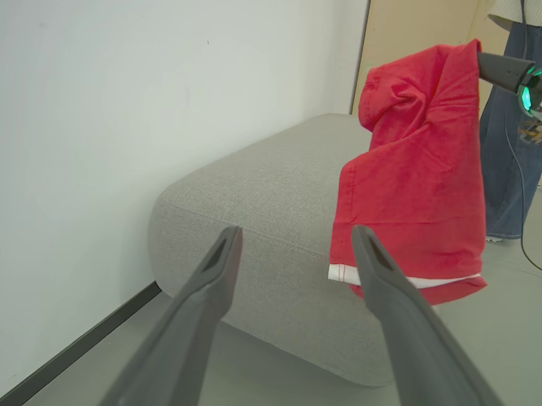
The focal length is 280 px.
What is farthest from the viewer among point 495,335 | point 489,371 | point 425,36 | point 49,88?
point 425,36

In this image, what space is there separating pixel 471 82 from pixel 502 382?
0.674m

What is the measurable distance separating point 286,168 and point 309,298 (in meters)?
0.274

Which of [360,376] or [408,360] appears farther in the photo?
[360,376]

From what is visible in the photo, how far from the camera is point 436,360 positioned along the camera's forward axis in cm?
5.4

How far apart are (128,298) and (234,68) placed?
0.619m

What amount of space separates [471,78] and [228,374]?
630 millimetres

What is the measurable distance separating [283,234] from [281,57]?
68.0 cm

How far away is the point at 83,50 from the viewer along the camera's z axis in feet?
1.425

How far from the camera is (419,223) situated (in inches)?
9.52

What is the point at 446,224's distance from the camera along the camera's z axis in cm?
23.3

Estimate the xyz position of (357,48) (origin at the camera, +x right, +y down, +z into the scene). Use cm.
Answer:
(46.8, -84.1, 141.9)

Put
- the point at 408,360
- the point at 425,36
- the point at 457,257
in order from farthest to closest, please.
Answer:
the point at 425,36 → the point at 457,257 → the point at 408,360

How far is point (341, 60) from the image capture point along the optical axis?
4.206ft

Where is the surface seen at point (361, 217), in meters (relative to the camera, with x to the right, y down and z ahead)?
(0.094, 0.016, 0.275)

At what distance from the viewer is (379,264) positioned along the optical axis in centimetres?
8.0

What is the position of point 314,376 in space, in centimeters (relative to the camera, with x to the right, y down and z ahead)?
(9.0, 36.0, 56.1)

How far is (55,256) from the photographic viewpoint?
0.501 m

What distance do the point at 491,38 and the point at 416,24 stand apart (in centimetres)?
38.7

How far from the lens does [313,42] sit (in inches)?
39.67

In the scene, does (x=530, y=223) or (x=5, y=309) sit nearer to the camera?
(x=5, y=309)

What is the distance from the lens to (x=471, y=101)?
0.676 ft

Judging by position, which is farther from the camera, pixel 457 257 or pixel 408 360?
pixel 457 257
